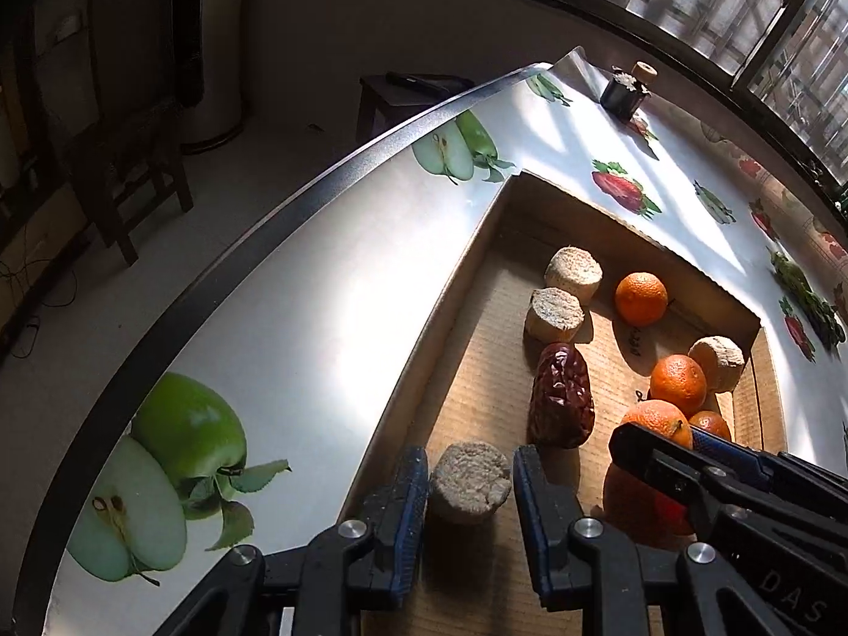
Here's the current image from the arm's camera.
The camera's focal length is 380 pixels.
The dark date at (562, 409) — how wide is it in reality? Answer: About 2.5 centimeters.
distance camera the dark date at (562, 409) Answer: It's 13.8 centimeters away.
